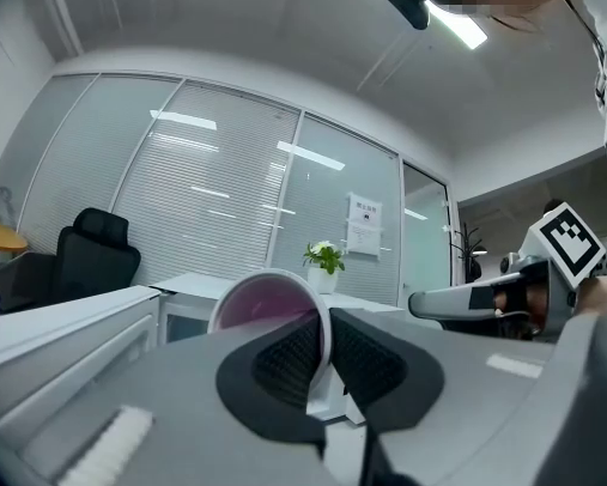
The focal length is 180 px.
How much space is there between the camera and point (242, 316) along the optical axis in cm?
13.1

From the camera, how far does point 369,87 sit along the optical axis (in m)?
1.576

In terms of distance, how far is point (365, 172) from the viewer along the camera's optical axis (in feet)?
4.722

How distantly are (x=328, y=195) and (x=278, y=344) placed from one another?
4.281 feet

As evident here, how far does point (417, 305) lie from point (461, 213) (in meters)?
2.773

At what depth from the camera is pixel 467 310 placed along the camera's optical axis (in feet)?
0.347

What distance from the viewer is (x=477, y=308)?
0.100 metres

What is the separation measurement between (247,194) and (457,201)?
2485 millimetres

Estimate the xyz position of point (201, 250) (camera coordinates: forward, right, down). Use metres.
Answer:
(1.015, -0.599, 0.054)

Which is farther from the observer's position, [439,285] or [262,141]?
[439,285]

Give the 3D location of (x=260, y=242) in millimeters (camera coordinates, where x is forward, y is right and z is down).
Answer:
(1124, -268, -2)

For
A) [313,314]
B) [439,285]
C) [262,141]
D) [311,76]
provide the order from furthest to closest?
[439,285]
[311,76]
[262,141]
[313,314]

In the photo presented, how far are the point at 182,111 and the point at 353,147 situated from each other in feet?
4.681

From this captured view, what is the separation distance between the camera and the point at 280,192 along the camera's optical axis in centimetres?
119.2

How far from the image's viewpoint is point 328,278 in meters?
0.466

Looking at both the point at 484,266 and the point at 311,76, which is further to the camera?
the point at 484,266

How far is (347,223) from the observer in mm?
1328

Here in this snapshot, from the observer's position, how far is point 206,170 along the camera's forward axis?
1054 millimetres

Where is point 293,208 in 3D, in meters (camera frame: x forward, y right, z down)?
(1.210, -0.067, -0.231)

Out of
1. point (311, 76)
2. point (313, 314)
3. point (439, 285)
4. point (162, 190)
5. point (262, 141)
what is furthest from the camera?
point (439, 285)

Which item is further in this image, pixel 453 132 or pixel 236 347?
pixel 453 132

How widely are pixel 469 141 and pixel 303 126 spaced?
2.343 metres

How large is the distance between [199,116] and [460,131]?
10.595 ft
